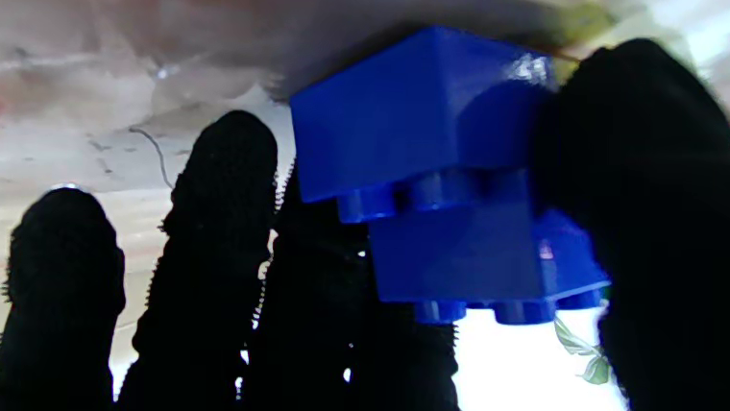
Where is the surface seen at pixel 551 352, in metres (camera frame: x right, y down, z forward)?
(0.254, 0.206, 0.798)

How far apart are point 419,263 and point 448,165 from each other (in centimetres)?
2.1

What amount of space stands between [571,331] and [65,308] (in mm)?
844

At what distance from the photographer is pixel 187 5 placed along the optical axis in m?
0.06

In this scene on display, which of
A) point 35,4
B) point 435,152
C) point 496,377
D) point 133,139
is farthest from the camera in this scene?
point 496,377

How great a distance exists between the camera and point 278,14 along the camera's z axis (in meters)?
0.07

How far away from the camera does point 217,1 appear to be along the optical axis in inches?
2.32

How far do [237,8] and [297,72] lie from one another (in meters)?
0.02

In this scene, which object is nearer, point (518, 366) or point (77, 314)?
point (77, 314)

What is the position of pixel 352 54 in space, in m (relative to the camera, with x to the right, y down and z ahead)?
(-0.002, -0.023, 0.080)

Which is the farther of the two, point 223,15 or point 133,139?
point 133,139

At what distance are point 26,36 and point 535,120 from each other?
2.77 inches

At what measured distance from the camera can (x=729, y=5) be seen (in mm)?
96

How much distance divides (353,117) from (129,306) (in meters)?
0.37

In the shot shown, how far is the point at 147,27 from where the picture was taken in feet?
0.20

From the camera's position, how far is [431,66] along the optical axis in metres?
0.07

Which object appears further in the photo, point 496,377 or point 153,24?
point 496,377

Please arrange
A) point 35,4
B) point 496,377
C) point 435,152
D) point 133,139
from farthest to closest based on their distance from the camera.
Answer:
point 496,377 > point 133,139 > point 435,152 > point 35,4

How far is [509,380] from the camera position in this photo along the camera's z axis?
2.382 feet

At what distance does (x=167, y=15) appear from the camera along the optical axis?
59 mm

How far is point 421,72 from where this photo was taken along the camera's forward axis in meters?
0.07

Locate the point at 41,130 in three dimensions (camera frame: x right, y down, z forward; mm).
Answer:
(-56, -13, 82)
